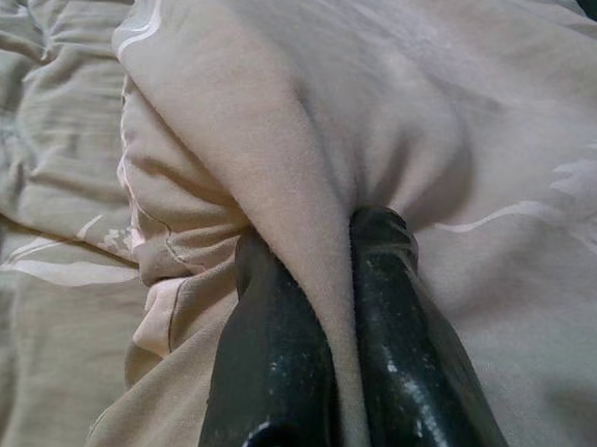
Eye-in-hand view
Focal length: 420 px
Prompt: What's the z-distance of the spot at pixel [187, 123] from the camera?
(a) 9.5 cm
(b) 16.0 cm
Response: a

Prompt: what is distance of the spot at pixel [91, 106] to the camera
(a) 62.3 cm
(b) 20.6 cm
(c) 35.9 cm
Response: c

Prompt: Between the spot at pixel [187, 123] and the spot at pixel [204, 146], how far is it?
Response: 1.2 cm.

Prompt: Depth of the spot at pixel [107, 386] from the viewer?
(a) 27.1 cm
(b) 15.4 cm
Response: a

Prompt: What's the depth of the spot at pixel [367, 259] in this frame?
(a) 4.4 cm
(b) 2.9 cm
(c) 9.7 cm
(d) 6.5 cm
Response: d

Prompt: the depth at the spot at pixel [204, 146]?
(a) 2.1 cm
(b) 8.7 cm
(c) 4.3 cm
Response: b

